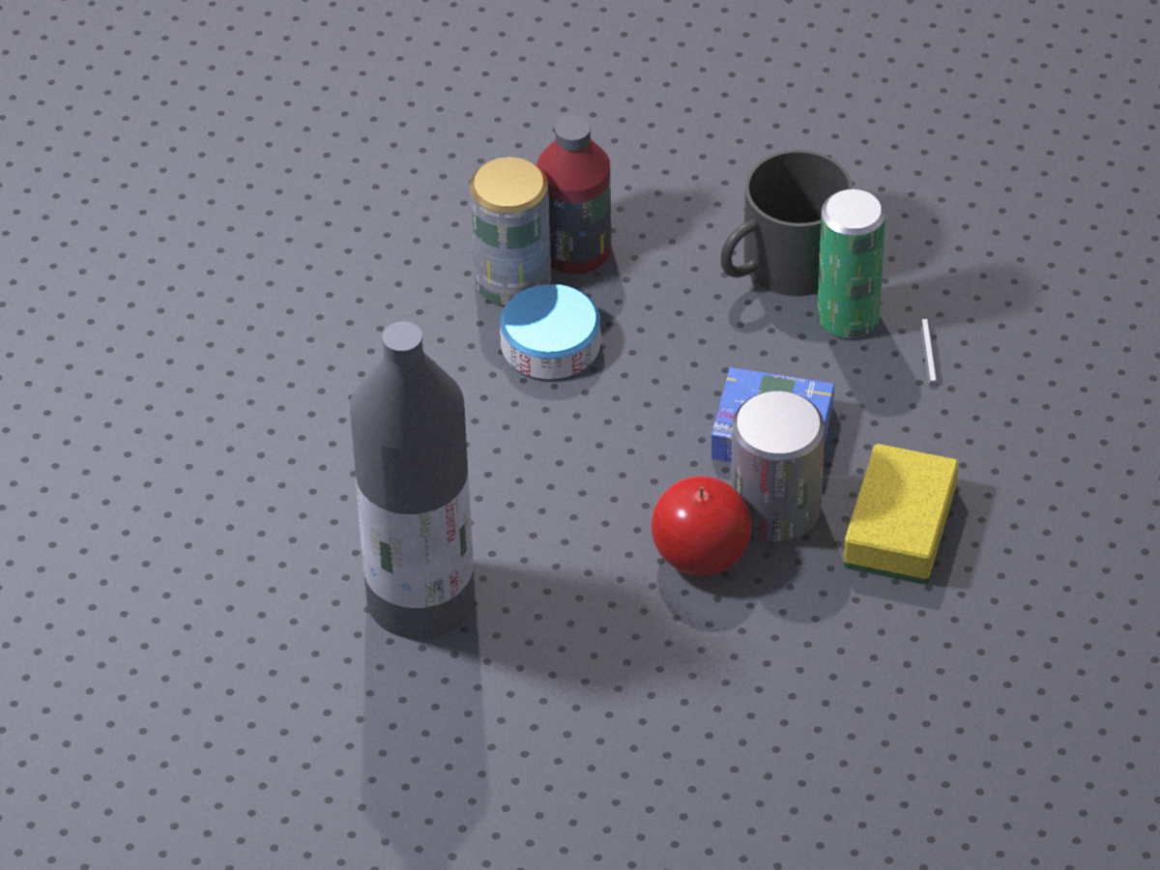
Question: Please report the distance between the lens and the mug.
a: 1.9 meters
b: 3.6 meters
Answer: b

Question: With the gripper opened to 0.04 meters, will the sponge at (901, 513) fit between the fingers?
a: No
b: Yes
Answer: a

